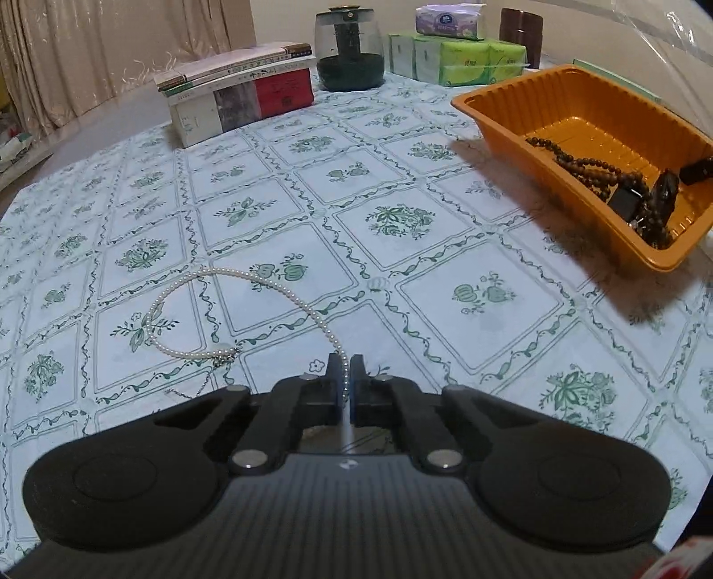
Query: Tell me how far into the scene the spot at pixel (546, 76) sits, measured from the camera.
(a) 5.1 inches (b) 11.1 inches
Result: (b)
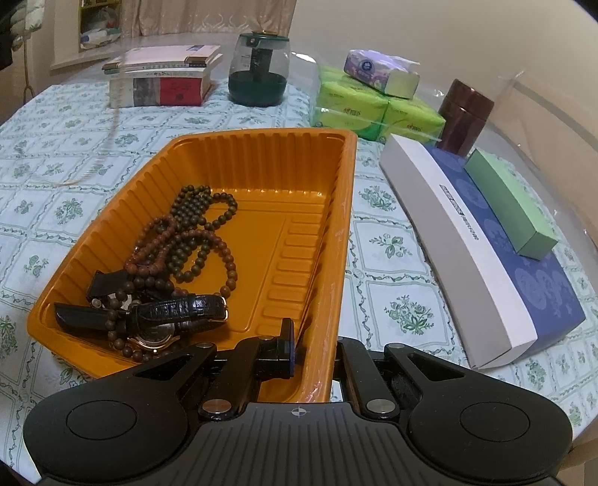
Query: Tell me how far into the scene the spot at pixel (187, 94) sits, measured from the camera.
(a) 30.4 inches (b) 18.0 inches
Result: (b)
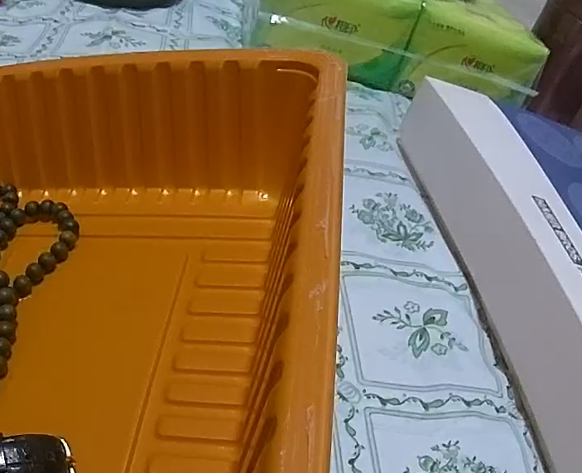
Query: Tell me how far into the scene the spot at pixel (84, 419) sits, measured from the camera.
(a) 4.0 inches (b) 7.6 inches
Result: (b)
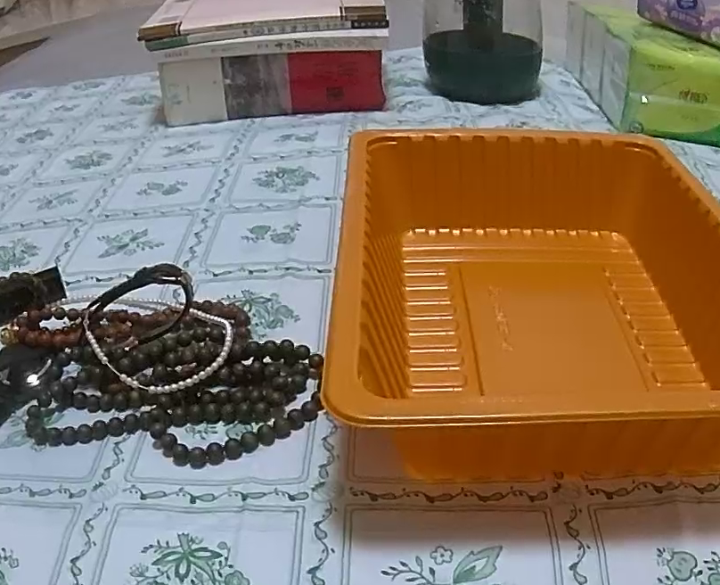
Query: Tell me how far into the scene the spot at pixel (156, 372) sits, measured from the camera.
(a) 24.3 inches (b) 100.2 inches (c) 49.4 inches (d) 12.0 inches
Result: (d)
